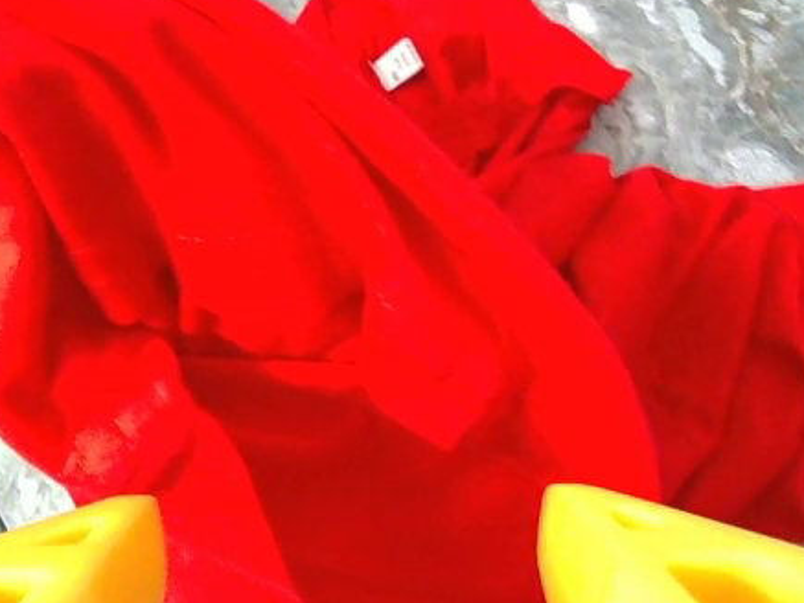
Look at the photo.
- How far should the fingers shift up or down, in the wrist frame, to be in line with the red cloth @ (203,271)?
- 0.8 inches up in the tool frame.
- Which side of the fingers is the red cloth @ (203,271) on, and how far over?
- Around 0.9 inches left.
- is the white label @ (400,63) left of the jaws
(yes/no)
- no
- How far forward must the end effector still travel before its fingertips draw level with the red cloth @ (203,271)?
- Looks like 1.4 inches.
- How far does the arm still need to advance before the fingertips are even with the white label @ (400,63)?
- Still 15.9 inches.
